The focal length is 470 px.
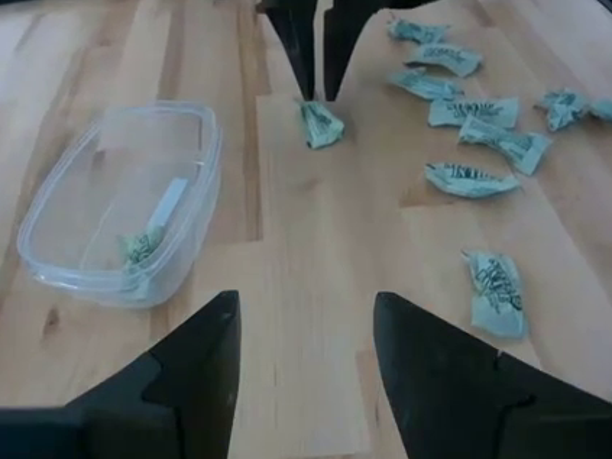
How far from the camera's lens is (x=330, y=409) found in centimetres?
22.6

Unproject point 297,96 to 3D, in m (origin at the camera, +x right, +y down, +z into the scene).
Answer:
(-0.008, -0.110, 0.386)

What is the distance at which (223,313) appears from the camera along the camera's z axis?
9.1 centimetres

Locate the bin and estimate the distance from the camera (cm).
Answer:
(125,196), 32.6 cm

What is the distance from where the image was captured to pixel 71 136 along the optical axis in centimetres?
37.6

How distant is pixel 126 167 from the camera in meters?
0.345

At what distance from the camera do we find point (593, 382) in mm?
228

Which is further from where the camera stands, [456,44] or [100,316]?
[456,44]

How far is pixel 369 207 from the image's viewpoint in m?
0.305

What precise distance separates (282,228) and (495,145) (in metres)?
0.153

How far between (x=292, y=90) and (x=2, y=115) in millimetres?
267

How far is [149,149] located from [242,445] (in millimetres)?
234

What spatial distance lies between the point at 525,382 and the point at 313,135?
298 mm

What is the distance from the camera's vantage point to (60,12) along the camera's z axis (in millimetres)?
528

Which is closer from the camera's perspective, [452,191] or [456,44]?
[452,191]

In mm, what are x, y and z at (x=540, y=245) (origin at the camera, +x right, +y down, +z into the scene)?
(133, 9, 279)

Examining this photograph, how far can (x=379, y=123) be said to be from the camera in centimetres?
35.7

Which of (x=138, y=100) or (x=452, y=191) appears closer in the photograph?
(x=452, y=191)
